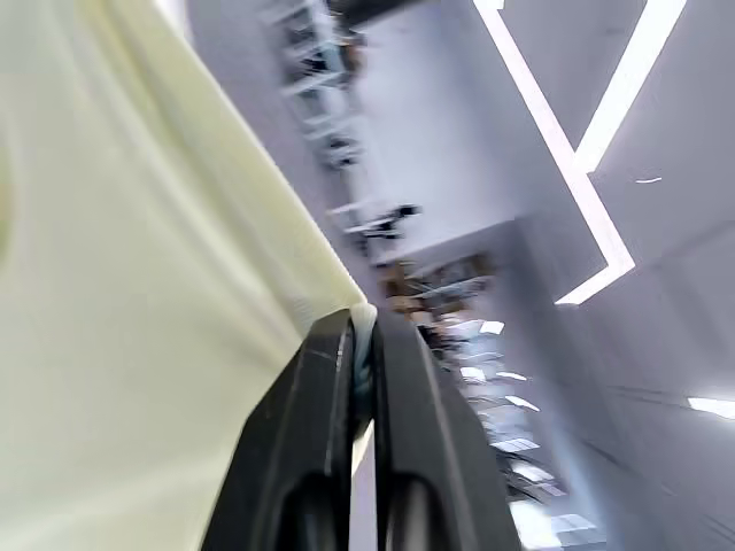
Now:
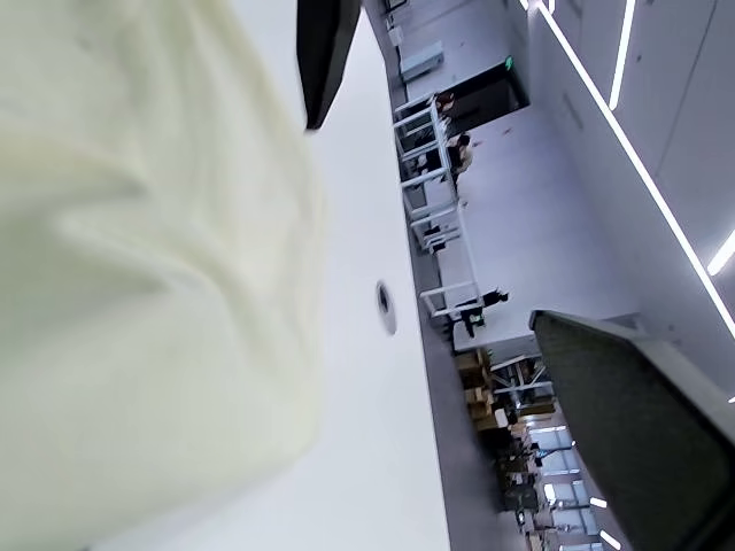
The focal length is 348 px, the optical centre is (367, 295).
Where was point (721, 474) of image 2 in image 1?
on the gripper
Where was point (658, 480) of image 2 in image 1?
on the gripper
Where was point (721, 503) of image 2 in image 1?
on the gripper
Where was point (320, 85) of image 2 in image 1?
out of view
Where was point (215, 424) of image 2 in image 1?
out of view
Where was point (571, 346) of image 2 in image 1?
on the gripper
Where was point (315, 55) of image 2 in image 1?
out of view
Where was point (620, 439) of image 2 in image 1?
on the gripper
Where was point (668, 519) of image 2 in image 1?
on the gripper
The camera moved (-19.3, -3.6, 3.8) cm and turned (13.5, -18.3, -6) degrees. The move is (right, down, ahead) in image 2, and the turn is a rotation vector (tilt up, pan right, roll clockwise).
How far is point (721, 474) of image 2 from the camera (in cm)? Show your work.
Same point in image 1: it moves with the camera, so can't triangulate
Estimated depth ≈ 4.4 cm
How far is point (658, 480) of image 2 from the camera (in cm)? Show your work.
Same point in image 1: it moves with the camera, so can't triangulate
Estimated depth ≈ 5.3 cm
